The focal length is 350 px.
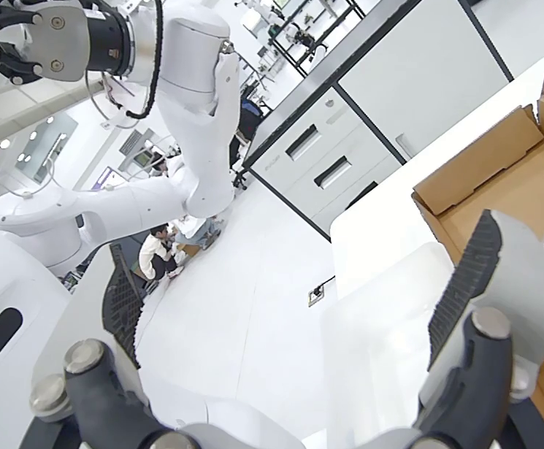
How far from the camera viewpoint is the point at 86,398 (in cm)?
7.1

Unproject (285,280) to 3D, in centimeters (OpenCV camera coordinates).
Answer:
(6.4, 41.2, 258.5)

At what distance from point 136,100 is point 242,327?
2.447 meters

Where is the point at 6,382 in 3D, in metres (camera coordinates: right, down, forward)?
(-0.247, 0.147, 0.337)

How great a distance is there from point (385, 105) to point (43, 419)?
99.8 cm

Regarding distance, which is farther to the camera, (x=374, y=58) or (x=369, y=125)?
(x=369, y=125)

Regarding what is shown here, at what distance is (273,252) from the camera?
10.149 ft

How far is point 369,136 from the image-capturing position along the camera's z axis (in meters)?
0.983

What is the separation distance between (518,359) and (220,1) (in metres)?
6.641

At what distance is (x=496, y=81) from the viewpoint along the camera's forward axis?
2.899 ft

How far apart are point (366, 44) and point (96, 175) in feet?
18.925

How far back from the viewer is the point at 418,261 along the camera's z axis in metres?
0.433

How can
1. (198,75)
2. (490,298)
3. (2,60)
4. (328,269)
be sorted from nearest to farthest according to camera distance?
(490,298), (2,60), (198,75), (328,269)

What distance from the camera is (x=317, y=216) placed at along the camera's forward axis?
1.133 meters

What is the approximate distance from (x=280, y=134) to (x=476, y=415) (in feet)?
3.223

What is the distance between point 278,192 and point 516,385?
103.5 cm

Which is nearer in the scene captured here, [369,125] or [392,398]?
[392,398]

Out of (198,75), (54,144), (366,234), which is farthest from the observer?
(54,144)

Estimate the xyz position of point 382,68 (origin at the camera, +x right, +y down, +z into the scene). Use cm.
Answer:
(27.6, -40.7, 88.5)

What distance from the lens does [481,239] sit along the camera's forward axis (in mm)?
91

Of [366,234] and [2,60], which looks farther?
[366,234]

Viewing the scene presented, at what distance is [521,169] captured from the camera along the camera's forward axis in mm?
500

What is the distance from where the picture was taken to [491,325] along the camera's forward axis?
0.236ft
